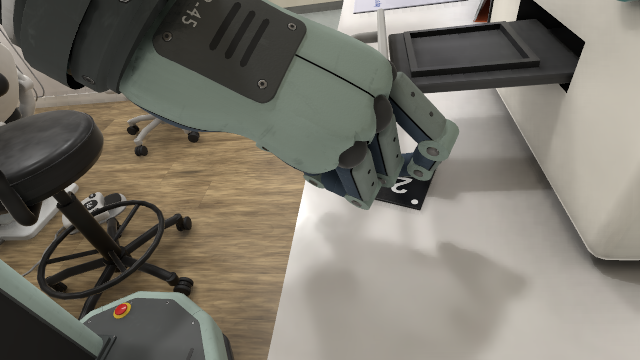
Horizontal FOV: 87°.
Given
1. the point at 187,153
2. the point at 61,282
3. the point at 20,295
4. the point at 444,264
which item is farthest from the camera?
the point at 187,153

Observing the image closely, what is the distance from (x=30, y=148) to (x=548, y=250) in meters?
1.141

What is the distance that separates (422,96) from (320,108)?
48mm

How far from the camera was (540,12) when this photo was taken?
9.71 inches

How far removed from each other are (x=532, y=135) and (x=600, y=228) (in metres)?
0.087

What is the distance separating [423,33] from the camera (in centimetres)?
24.8

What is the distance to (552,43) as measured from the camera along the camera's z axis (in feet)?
0.697

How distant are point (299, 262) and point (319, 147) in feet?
0.378

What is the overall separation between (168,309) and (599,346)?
1.003m

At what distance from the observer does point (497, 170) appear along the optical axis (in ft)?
0.799

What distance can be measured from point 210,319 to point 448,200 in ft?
2.841

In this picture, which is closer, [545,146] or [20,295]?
[545,146]

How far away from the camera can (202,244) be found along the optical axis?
1438 millimetres

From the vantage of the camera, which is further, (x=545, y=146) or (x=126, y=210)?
(x=126, y=210)

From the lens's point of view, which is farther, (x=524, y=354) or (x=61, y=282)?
(x=61, y=282)

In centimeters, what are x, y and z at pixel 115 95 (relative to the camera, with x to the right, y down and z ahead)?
(-159.8, -66.0, 266.0)

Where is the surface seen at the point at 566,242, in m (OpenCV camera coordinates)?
(0.140, 0.035, 0.193)

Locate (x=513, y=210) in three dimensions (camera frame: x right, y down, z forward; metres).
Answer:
(0.122, 0.019, 0.215)

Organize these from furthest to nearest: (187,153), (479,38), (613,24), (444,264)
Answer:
(187,153) → (479,38) → (444,264) → (613,24)

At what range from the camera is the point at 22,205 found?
83.8cm

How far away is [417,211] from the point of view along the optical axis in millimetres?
226

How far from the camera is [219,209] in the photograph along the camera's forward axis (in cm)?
158.5

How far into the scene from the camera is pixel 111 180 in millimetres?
1889
